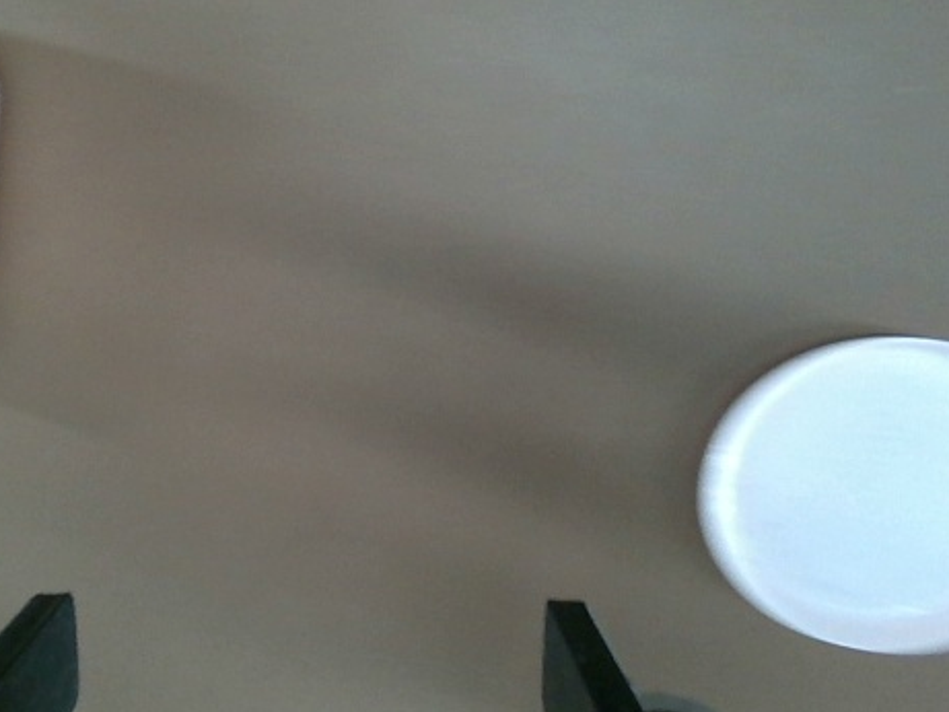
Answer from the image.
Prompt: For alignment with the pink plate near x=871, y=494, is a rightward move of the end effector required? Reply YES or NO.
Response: YES

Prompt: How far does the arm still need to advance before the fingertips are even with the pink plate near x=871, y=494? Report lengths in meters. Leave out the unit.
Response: 0.275

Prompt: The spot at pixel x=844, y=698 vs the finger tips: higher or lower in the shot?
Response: lower

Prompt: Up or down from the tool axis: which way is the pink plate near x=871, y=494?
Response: down

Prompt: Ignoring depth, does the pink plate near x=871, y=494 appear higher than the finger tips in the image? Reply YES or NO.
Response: YES

